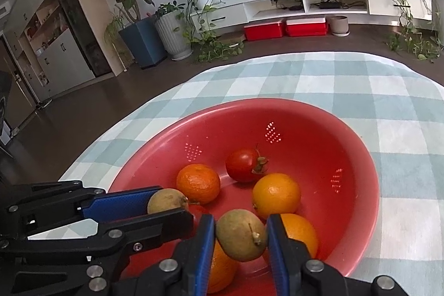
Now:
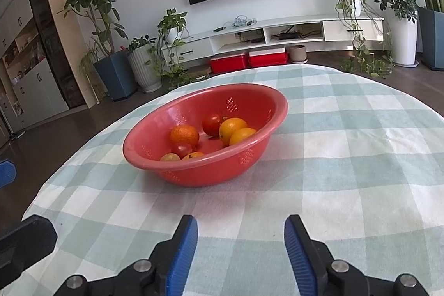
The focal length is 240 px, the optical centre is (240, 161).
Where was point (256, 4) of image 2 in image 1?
out of view
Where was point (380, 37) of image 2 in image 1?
[429, 16]
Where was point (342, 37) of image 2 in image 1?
[388, 11]
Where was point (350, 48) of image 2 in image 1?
[395, 24]
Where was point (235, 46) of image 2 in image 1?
[271, 13]
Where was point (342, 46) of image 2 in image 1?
[387, 21]
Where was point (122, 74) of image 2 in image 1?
[149, 42]
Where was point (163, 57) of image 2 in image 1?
[193, 23]
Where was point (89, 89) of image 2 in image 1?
[115, 57]
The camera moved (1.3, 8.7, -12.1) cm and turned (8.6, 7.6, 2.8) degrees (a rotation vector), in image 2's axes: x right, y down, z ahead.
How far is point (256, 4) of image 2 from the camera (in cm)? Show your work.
Same point in image 1: out of view, so can't triangulate
Depth by eye ≈ 188.1 cm
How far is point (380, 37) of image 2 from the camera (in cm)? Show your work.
Same point in image 1: (429, 16)
Lens distortion: too large to triangulate
Depth by eye ≈ 151.9 cm
